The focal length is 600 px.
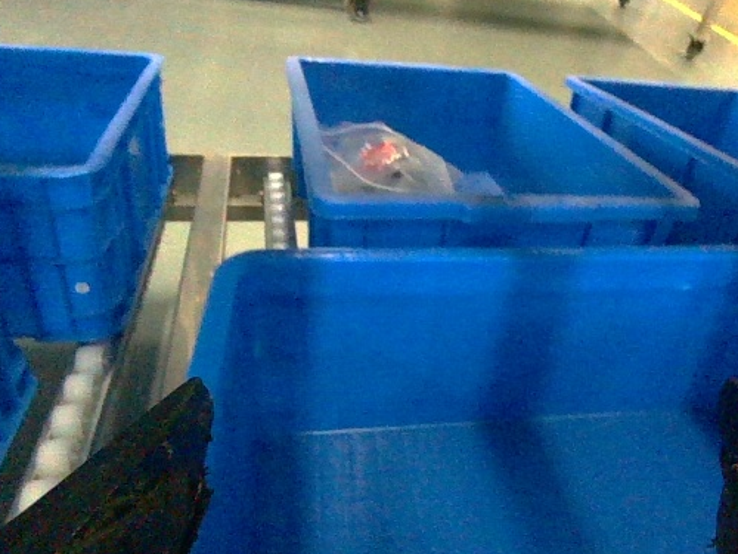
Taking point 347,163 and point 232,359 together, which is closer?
point 232,359

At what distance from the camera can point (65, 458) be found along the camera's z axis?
436 millimetres

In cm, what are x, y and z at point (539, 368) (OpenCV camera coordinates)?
(12.8, 6.9, 43.9)

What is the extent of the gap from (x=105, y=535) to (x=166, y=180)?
0.713m

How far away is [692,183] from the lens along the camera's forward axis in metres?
0.650

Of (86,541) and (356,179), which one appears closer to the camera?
(86,541)

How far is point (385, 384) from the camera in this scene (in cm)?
43.0

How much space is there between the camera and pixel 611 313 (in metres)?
0.422

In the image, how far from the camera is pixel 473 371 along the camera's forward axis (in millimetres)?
433

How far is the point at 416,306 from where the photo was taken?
1.299 feet

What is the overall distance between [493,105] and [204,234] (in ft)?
1.515

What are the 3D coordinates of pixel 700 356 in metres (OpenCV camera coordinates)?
(0.266, 0.064, 0.458)

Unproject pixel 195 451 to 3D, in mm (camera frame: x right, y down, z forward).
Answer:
(-26, 26, 92)

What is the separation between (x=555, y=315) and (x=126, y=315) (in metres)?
0.401

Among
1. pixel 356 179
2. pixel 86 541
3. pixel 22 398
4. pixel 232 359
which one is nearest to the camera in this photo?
pixel 86 541

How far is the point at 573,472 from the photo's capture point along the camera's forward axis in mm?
429

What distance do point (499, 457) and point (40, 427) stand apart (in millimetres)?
352

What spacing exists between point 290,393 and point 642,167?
0.401m

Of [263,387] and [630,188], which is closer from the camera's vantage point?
[263,387]

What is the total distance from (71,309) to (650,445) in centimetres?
48.7

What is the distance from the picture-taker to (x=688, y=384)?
469 mm

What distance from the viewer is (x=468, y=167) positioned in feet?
2.994

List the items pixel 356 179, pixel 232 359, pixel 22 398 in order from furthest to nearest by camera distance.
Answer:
pixel 356 179, pixel 22 398, pixel 232 359
